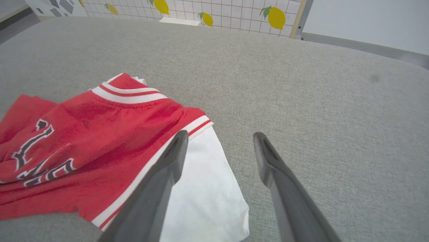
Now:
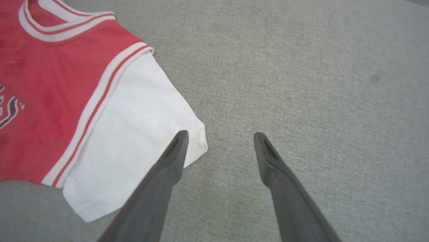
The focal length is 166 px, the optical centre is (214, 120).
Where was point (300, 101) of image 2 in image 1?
[311, 142]
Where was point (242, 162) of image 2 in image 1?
[268, 196]
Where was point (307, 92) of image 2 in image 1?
[316, 135]
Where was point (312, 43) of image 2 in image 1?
[315, 96]
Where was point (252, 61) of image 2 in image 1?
[268, 110]
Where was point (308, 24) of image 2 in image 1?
[308, 81]
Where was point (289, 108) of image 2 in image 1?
[303, 149]
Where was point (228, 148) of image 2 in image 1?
[255, 184]
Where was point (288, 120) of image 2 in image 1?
[303, 159]
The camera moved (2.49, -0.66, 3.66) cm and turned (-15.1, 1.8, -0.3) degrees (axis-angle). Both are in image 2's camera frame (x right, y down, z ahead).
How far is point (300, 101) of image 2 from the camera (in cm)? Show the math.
In image 1: (311, 142)
Lens distortion: small
Corrected for the turn = (311, 142) rotated by (15.1, -1.8, 0.3) degrees = (304, 98)
Disparity in x = 304 - 300 = 4 px, too small to triangulate
Estimated depth ≈ 17.2 cm
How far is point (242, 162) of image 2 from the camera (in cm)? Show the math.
In image 1: (268, 196)
Lens distortion: small
Corrected for the turn = (268, 196) rotated by (15.1, -1.8, 0.3) degrees = (258, 148)
Disparity in x = 258 - 242 = 16 px
Pixels from centre = 258 - 214 = 44 px
Depth = (focal length · move right - pixels from centre · move ahead) / disparity = (166 · 2.49 - 44 · 3.66) / 16 = (413.34 - 161.04) / 16 = 252.3 / 16 = 15.8 cm
